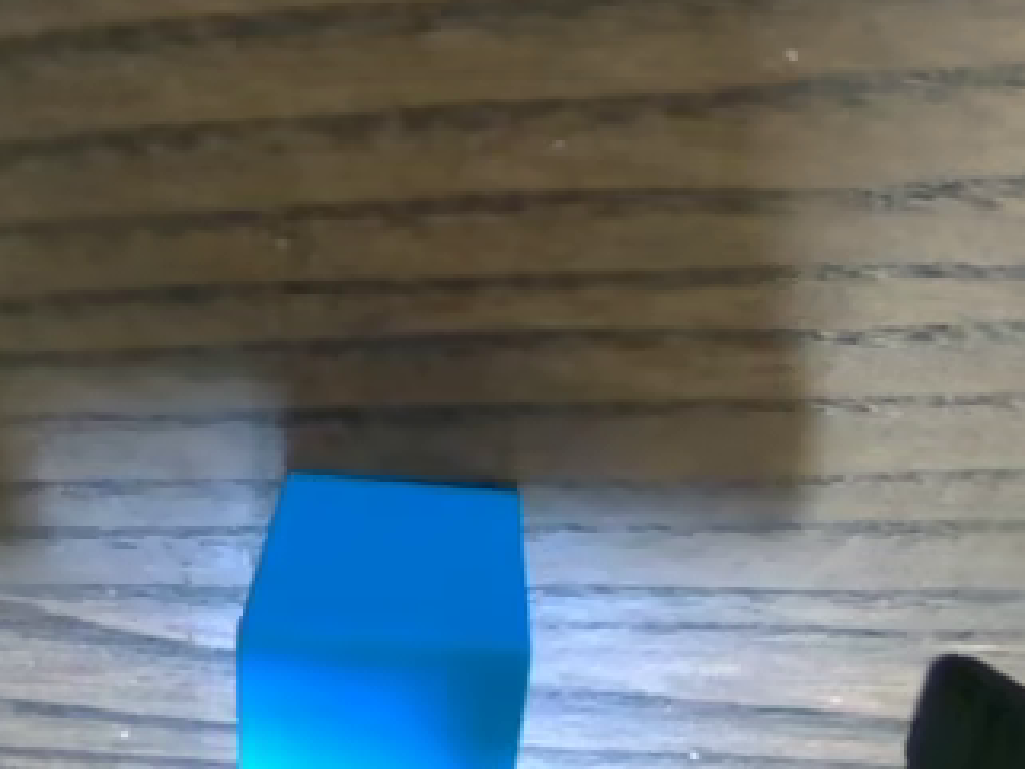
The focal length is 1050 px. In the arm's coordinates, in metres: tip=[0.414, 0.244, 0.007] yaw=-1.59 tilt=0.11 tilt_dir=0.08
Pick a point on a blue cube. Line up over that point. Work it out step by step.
Blue cube: pixel (381, 662)
Going straight down, the gripper lands at: (445, 705)
Offset right in the picture ≈ -0.005 m
Offset up in the picture ≈ 0.008 m
Picture right, in the arm's axes = (cos(yaw), sin(yaw)) = (cos(-1.59), sin(-1.59)) = (-0.019, -1.000)
Picture up, in the arm's axes = (-sin(yaw), cos(yaw)) = (1.000, -0.019)
Move = offset right × picture right + offset up × picture up = -0.005 × (-0.019, -1.000) + 0.008 × (1.000, -0.019) = (0.008, 0.005) m
Target = tip + move = (0.414, 0.244) + (0.008, 0.005) = (0.422, 0.249) m
Length of the move = √(0.008² + 0.005²) = 0.009 m
Lined up before moving (within 0.02 m)? 0.009 < 0.02, so yes
